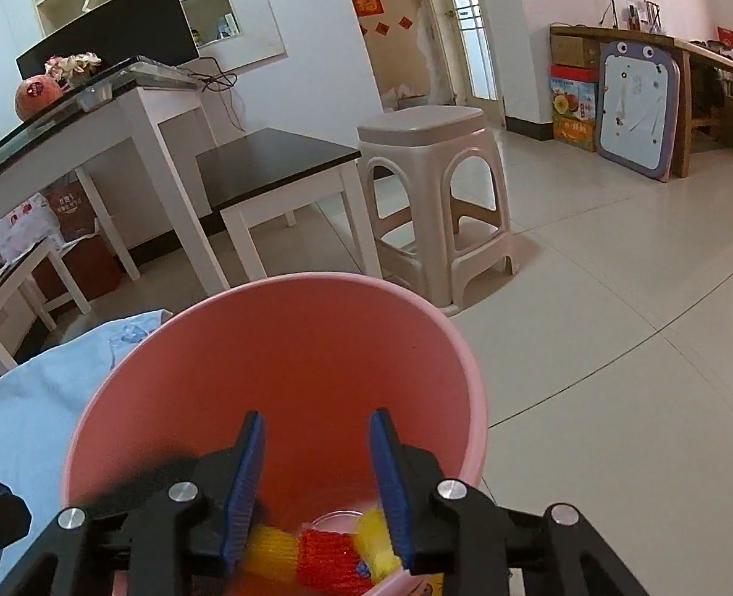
[INFO] the spot at pixel 462,89 camera range (m): 2.81
[INFO] the spot at pixel 501,44 range from camera (m): 1.94
[INFO] the spot at pixel 519,81 depth from viewpoint (m): 2.00
[INFO] distance from camera to the spot at pixel 201,10 (m): 1.27
[INFO] straight-line distance the spot at pixel 519,81 to the spot at pixel 462,89 (m): 0.91
[INFO] less depth (the spot at pixel 437,188 vs the spot at pixel 133,124): spot at pixel 133,124
[INFO] estimated depth of the spot at pixel 330,276 (m): 0.24
